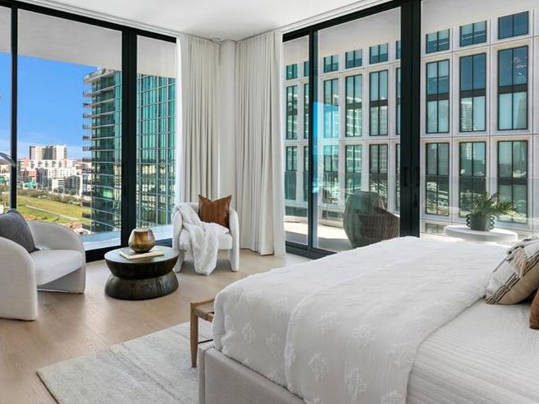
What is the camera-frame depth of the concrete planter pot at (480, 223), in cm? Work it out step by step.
Edges: (465, 220), (495, 223)
True size across the view: about 24.7 cm
Size in pixels = sqrt((495 - 465)^2 + (223 - 220)^2) = 30 px
Focal length: about 430 px
Distance from the camera = focal length * true size / size in pixels = 430 * 24.7 / 30 = 354.0 cm
